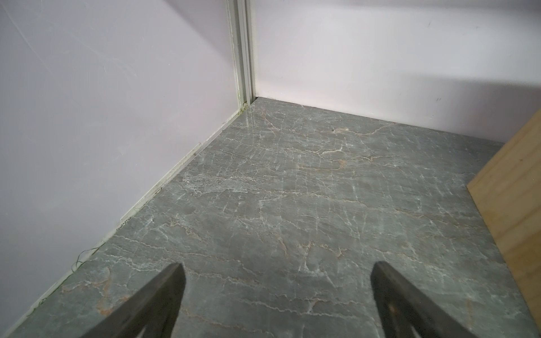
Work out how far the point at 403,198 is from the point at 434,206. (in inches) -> 1.4 inches
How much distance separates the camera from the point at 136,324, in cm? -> 6.4 centimetres
